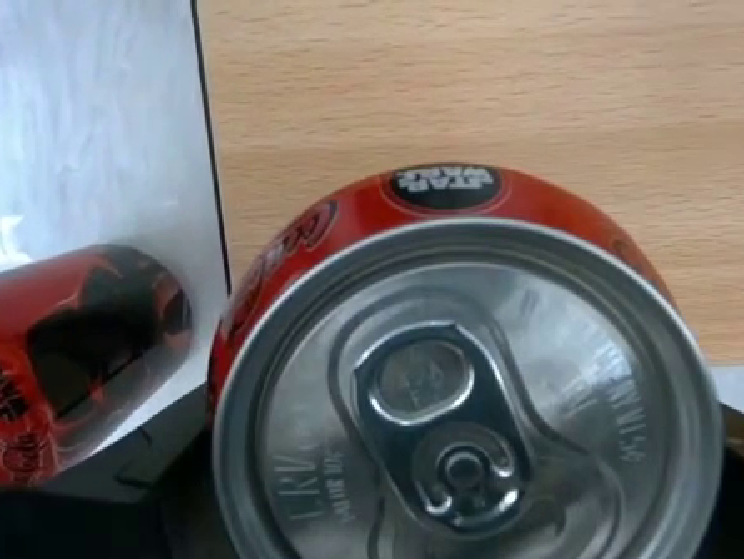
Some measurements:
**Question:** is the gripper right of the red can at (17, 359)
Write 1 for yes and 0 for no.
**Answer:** 1

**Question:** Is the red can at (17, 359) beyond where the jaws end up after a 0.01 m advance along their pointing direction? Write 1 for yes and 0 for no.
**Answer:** 1

